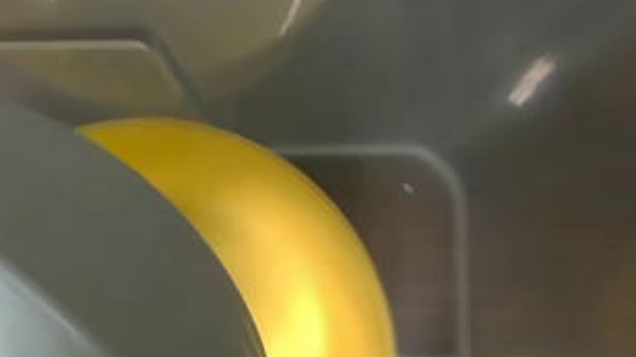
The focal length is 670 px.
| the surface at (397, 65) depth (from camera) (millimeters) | 228 |
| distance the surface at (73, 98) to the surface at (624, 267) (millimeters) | 188 |
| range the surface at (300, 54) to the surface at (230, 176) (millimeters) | 79 |
